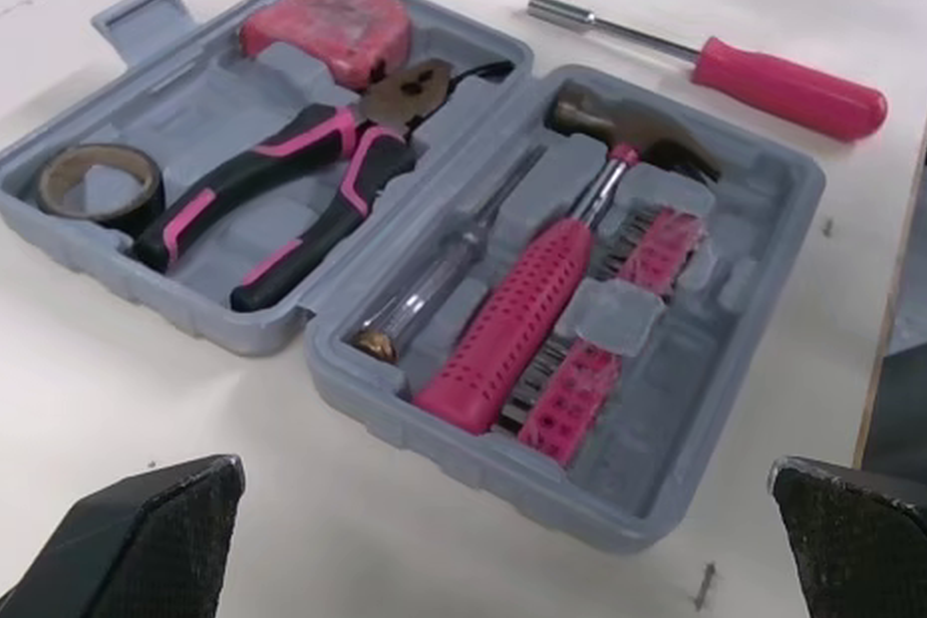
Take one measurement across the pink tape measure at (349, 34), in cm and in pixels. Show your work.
Physical size: about 6.4 cm
Edges: (264, 7), (408, 53)
Size in pixels = sqrt((408 - 264)^2 + (53 - 7)^2) = 151 px
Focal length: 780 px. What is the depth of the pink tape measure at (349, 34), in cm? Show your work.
Depth = focal length * physical size / size in pixels = 780 * 6.4 / 151 = 33.1 cm
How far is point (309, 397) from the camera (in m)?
0.236
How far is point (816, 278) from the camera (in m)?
0.296
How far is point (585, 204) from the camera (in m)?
0.286
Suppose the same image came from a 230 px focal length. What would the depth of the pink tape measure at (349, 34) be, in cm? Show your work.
Depth = focal length * physical size / size in pixels = 230 * 6.4 / 151 = 9.7 cm
